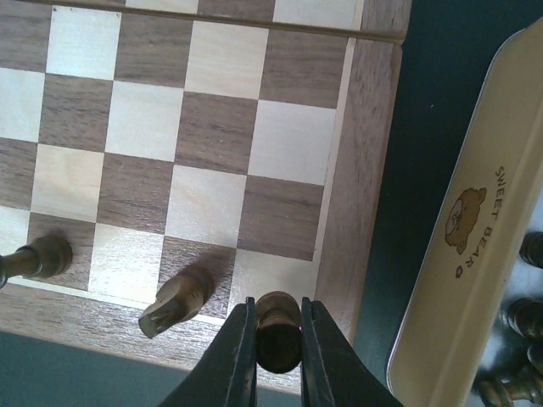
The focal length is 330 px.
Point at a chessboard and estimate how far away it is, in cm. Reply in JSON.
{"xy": [172, 143], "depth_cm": 13.5}
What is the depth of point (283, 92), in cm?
13.0
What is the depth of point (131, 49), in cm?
13.5
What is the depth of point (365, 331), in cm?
15.4
